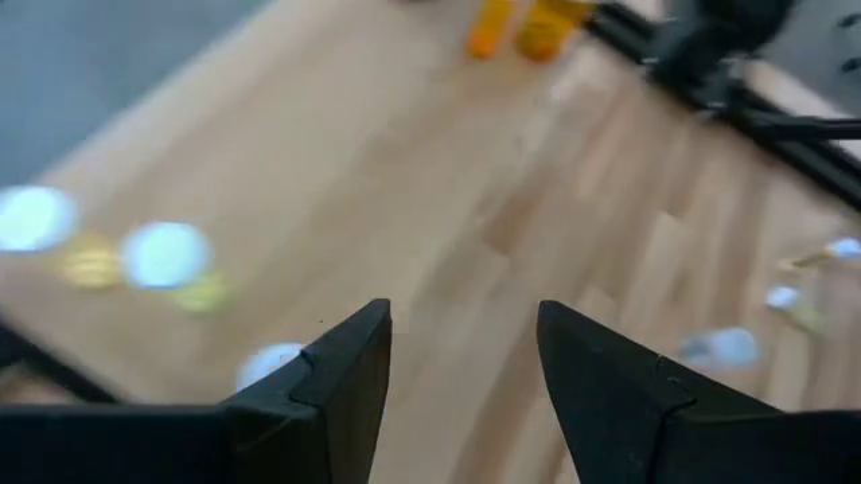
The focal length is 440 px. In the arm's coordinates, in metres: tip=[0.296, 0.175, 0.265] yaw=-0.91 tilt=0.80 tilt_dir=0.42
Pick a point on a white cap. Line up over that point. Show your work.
White cap: at (36, 209)
Where the gripper would land: (394, 384)
Gap right in the image ~ -0.145 m
Gap up in the image ~ 0.051 m
Image right, in the arm's axes = (cos(yaw), sin(yaw)) = (cos(-0.91), sin(-0.91)) = (0.614, -0.790)
Image up, in the arm's axes = (-sin(yaw), cos(yaw)) = (0.790, 0.614)
Move = gap right * image right + gap up * image up = -0.145 * (0.614, -0.790) + 0.051 * (0.790, 0.614) = (-0.049, 0.146) m
Goal = tip + move = (0.296, 0.175) + (-0.049, 0.146) = (0.247, 0.321) m
Length of the move = sqrt((-0.049)**2 + 0.146**2) = 0.154 m
Lined up to begin with (within 0.02 m)? 0.154 >= 0.02, so no
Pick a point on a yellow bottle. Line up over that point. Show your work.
Yellow bottle: at (540, 34)
Where the gripper would land: (394, 384)
Gap right in the image ~ 0.099 m
Gap up in the image ~ 0.256 m
Image right, in the arm's axes = (cos(yaw), sin(yaw)) = (cos(-0.91), sin(-0.91)) = (0.614, -0.790)
Image up, in the arm's axes = (-sin(yaw), cos(yaw)) = (0.790, 0.614)
Move = gap right * image right + gap up * image up = 0.099 * (0.614, -0.790) + 0.256 * (0.790, 0.614) = (0.263, 0.079) m
Goal = tip + move = (0.296, 0.175) + (0.263, 0.079) = (0.559, 0.254) m
Length of the move = sqrt(0.263**2 + 0.079**2) = 0.275 m
Lined up to begin with (within 0.02 m)? 0.275 >= 0.02, so no
